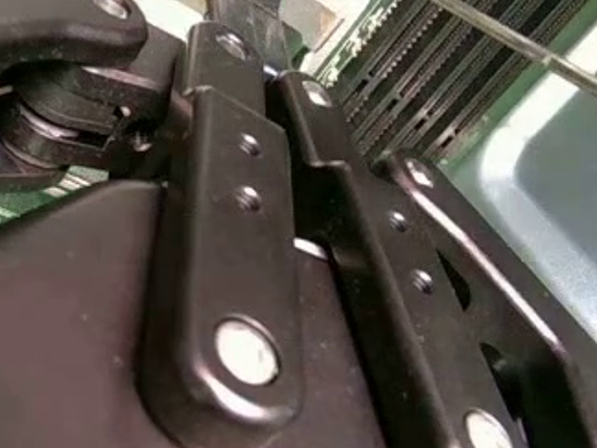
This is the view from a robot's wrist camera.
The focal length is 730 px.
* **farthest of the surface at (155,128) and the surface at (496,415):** the surface at (155,128)
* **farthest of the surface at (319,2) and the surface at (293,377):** the surface at (319,2)
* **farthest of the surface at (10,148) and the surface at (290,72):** the surface at (290,72)
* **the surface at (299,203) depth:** 11.9 centimeters
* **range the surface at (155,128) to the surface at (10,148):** 2.5 centimeters
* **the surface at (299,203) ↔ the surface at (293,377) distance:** 5.0 centimeters
